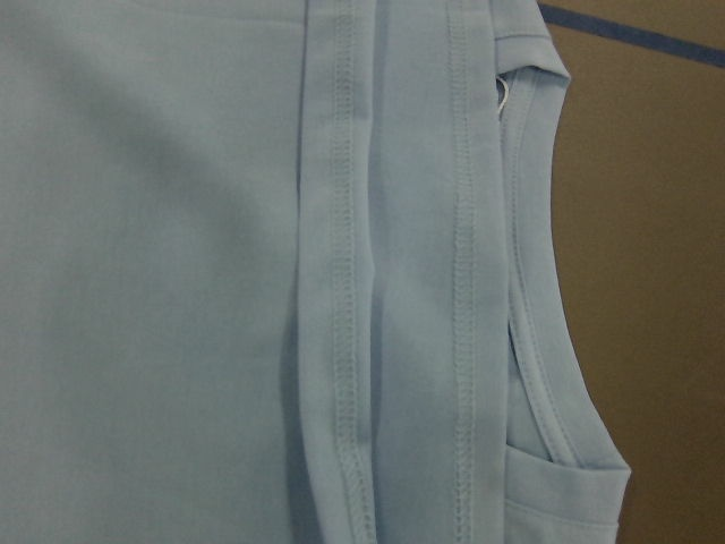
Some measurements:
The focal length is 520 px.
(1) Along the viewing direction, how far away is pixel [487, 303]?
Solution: About 0.194 m
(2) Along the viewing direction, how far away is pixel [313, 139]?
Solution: About 0.205 m
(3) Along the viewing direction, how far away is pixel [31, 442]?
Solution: About 0.166 m
